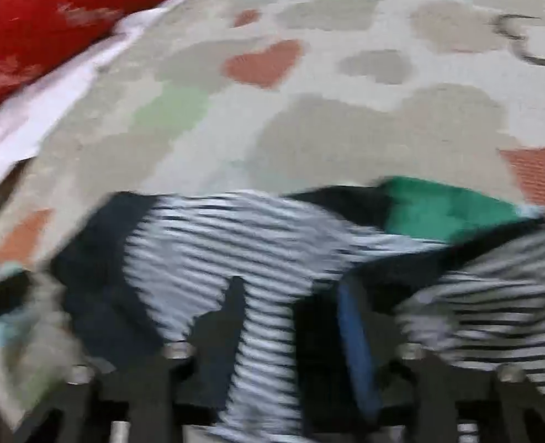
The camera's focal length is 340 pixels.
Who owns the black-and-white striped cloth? I can't tell from the photo who owns the striped cloth.
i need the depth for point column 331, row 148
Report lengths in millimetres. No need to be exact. approximately 238mm
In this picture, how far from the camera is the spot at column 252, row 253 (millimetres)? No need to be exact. approximately 179mm
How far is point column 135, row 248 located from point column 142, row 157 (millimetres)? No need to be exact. approximately 136mm
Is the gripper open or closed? Open
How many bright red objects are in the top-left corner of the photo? Just one
